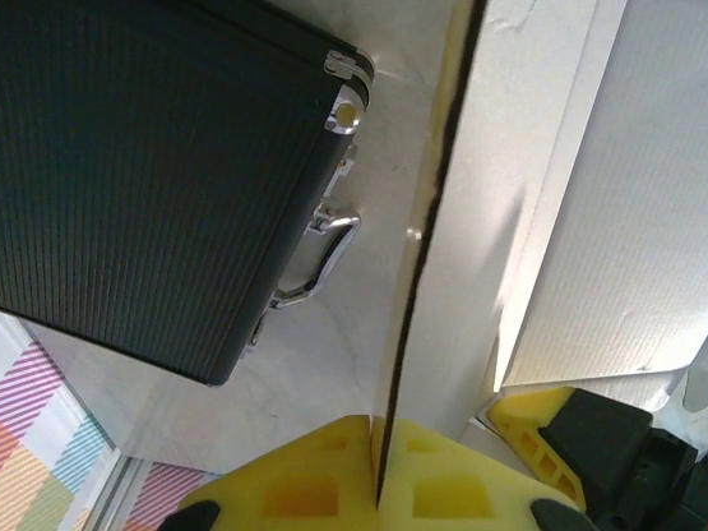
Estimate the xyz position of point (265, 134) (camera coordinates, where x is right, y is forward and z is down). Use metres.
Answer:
(-0.040, 0.230, -0.060)

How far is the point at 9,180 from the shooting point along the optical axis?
28.2 cm

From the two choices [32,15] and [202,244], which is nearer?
[32,15]

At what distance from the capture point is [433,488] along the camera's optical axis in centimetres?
7.1

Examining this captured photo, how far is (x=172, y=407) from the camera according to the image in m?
0.62

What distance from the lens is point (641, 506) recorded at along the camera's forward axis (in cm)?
19.0

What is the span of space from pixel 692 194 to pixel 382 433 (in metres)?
0.22

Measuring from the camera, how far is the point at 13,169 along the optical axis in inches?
10.83

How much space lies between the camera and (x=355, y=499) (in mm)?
65

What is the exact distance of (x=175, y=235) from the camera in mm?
292

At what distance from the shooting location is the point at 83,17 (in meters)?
0.20

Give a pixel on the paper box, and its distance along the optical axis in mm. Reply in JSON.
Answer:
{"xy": [601, 192], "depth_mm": 222}

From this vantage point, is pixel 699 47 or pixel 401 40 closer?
pixel 699 47

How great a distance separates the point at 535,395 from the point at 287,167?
0.16 meters

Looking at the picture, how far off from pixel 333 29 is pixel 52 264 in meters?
0.24

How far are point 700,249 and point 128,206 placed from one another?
0.968 feet

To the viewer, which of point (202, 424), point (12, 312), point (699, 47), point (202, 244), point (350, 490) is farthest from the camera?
point (202, 424)

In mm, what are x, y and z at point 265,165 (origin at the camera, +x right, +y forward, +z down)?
(-43, 243, -49)
